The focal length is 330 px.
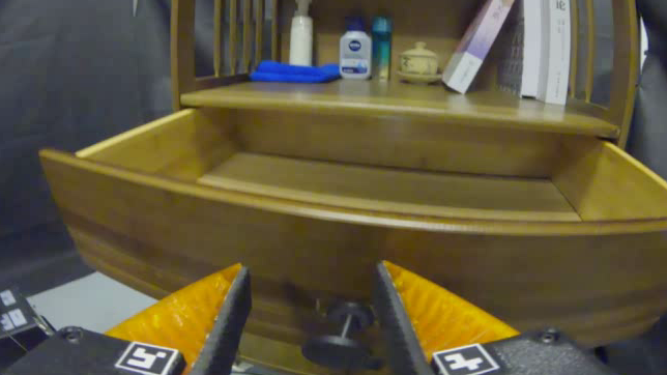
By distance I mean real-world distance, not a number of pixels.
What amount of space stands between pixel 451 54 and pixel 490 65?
0.085 meters

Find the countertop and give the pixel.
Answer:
[395,99]

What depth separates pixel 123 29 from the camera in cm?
89.0

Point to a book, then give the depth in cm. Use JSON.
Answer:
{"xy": [483, 31], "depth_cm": 40.0}

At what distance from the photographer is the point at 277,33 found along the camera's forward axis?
618 millimetres

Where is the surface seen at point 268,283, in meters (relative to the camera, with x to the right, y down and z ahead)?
(-0.038, 0.067, 0.190)

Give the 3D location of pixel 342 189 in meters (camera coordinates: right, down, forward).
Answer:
(0.011, 0.002, 0.400)

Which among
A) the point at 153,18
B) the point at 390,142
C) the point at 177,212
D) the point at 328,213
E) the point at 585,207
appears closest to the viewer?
the point at 328,213

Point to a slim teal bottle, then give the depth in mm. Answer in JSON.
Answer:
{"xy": [381, 46], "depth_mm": 573}

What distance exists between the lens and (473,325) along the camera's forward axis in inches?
3.76

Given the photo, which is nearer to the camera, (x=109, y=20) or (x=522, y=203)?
(x=522, y=203)

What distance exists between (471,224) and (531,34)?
0.443m

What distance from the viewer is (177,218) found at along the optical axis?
182 millimetres

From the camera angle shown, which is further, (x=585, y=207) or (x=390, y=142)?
(x=390, y=142)

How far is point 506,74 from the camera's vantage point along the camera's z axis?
0.502m

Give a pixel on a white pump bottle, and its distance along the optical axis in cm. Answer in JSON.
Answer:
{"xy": [300, 31], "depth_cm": 58.0}

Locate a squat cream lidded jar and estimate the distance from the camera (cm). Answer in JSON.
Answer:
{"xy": [418, 62], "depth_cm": 52.5}

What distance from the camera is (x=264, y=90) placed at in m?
0.426

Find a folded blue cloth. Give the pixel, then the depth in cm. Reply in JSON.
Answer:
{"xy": [293, 71], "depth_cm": 52.5}

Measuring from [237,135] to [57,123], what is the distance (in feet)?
2.668

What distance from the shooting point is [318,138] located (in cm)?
47.6

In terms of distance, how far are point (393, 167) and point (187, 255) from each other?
0.339 m

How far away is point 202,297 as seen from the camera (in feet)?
0.377
